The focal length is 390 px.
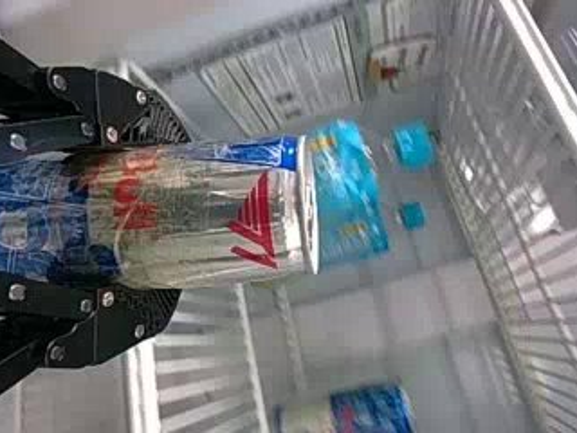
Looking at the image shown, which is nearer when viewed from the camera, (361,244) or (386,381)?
(361,244)

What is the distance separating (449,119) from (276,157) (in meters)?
0.401

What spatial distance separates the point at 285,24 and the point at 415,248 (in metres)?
0.355

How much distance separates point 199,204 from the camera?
0.426 ft

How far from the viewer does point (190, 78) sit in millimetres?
371

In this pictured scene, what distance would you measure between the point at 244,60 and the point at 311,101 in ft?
0.337

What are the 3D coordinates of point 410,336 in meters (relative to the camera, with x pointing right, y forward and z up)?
(0.162, 0.510, -0.159)

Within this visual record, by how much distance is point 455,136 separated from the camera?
1.527ft

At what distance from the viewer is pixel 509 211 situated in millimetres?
355

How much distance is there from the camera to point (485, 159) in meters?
0.378

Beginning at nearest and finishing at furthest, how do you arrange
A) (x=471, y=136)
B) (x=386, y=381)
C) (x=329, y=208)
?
(x=329, y=208) < (x=471, y=136) < (x=386, y=381)

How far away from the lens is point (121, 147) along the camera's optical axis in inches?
5.76

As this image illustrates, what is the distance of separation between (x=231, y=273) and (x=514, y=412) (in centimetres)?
49.4

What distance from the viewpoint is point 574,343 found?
11.21 inches

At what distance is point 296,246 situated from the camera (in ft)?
0.415

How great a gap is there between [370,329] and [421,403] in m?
0.110

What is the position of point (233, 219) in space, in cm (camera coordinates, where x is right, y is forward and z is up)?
(-1.7, 12.7, -0.1)

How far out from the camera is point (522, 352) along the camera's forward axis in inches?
17.75

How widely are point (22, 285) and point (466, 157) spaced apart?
449 millimetres

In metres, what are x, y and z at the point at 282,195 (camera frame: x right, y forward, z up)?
(-0.002, 0.128, 0.007)

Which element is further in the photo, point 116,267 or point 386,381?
point 386,381

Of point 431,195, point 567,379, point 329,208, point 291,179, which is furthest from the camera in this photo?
point 431,195
